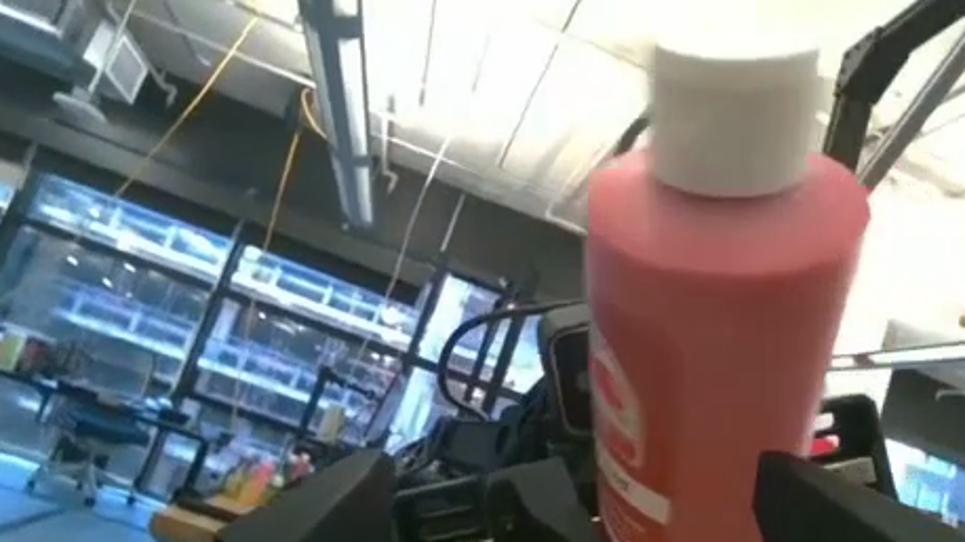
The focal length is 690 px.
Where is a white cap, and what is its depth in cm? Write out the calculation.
Pixel: (738, 53)
Opposite edges: (652, 82), (818, 82)
Span in the image = 818 - 652 = 166 px
True span: about 2.4 cm
Distance from the camera = focal length * true span / span in the image = 690 * 2.4 / 166 = 10.0 cm
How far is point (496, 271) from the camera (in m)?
4.866
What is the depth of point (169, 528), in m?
1.751
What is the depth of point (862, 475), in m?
0.239
